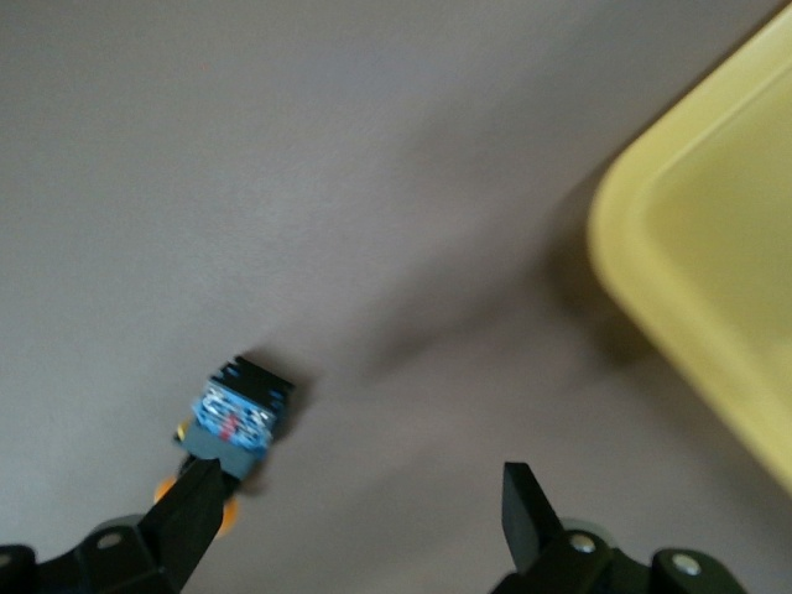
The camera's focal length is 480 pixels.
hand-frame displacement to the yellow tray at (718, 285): right: 141 mm; up: 61 mm; forward: 35 mm
